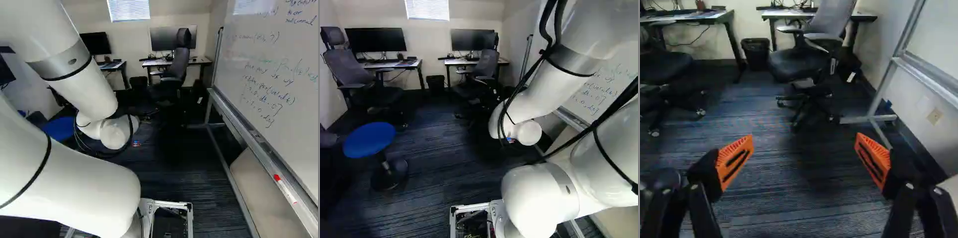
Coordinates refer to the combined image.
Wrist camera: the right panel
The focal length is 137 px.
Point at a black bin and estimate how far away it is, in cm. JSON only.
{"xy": [756, 51], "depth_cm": 186.0}
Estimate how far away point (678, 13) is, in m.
1.54
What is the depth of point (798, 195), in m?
0.84
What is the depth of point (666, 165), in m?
0.96
